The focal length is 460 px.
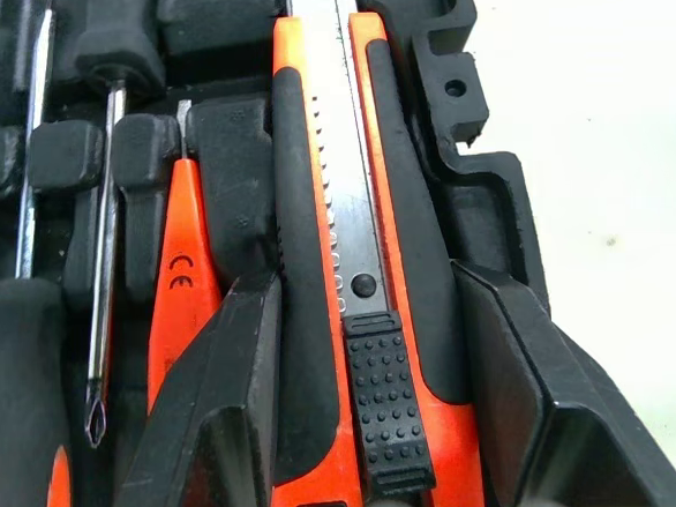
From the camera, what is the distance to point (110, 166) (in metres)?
0.104

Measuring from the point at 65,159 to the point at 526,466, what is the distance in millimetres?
110

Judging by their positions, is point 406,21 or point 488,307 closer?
point 488,307

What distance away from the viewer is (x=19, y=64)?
11.4 centimetres

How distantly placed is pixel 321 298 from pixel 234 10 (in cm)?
7.8

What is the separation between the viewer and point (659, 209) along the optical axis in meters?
0.114

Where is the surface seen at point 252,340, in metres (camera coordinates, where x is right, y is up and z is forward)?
(-0.014, -0.014, 0.074)

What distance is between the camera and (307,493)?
8.1cm

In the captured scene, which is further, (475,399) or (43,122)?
(43,122)

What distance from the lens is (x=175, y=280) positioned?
0.095 metres

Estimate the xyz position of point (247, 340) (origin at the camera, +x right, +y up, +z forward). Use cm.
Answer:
(-1.5, -1.4, 7.4)

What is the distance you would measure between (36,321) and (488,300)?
9.0 centimetres

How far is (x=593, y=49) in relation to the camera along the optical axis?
0.128 m

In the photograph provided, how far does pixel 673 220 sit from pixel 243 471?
0.378ft

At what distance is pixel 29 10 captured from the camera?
0.387 feet

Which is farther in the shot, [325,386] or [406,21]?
[406,21]

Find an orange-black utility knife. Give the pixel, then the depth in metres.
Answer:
(359, 207), 0.105 metres

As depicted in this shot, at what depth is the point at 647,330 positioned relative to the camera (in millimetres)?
105
